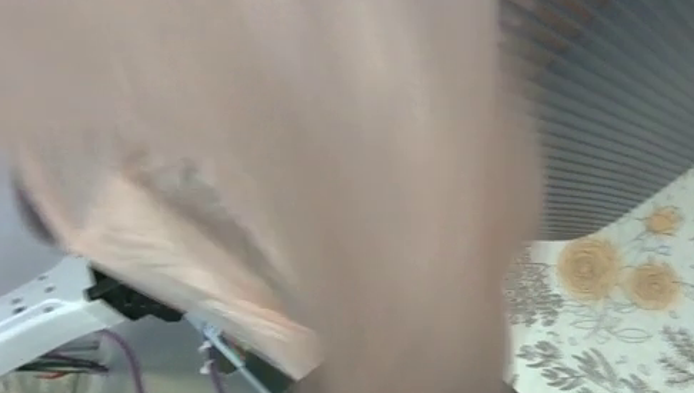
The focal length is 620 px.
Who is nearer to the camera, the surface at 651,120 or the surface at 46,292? the surface at 651,120
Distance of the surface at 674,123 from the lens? It's roughly 0.276 meters from the lens.
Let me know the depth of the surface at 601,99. I'd say 0.223 meters.
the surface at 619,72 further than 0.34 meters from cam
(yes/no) no
